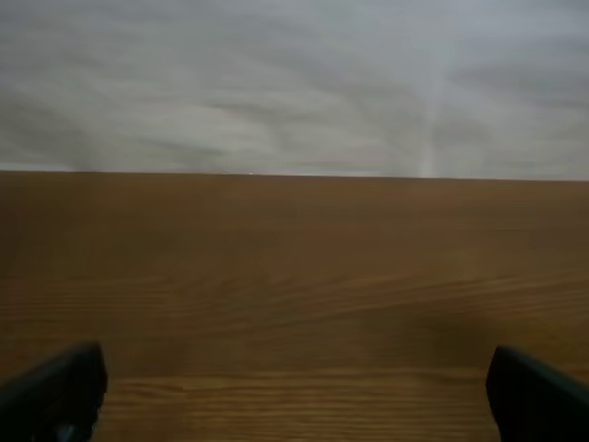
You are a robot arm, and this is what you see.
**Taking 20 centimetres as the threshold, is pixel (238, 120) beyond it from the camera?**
Yep.

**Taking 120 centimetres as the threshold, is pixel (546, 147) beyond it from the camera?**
Nope.

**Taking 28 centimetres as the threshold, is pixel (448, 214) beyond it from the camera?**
Yep.

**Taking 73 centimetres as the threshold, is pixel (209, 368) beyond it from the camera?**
Nope.

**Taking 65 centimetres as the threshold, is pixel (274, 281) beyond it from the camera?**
Nope.

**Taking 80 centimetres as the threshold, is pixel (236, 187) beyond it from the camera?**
Nope.

